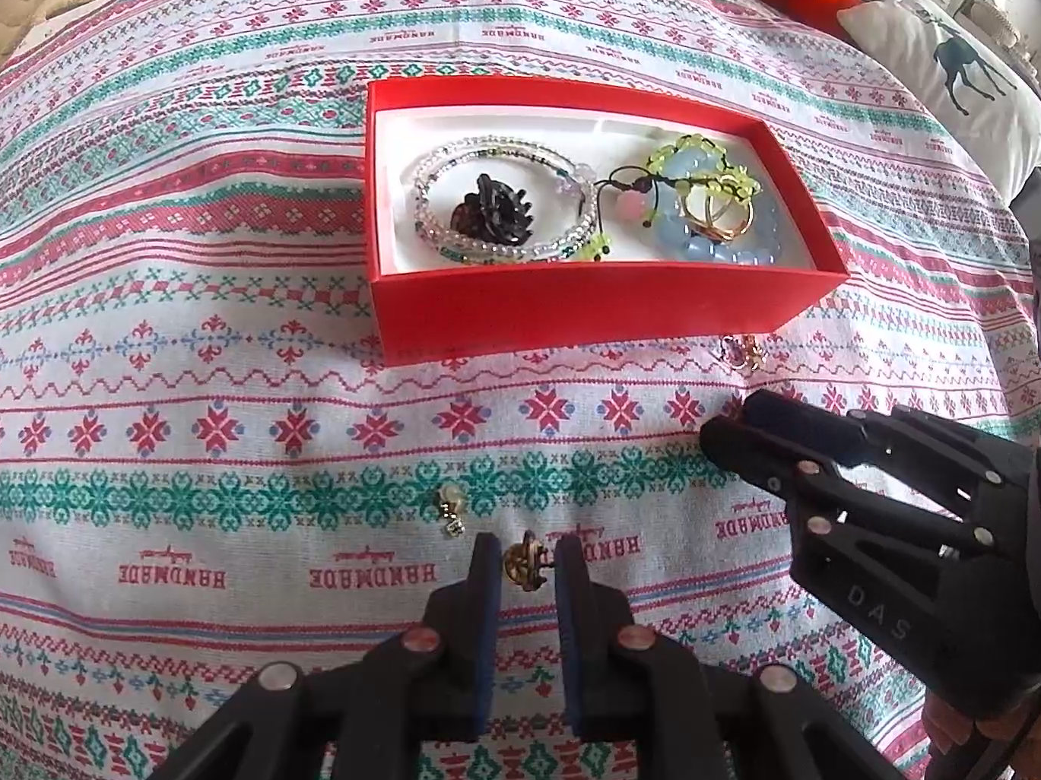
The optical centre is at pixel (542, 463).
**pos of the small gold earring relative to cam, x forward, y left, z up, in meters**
(0.145, 0.001, -0.041)

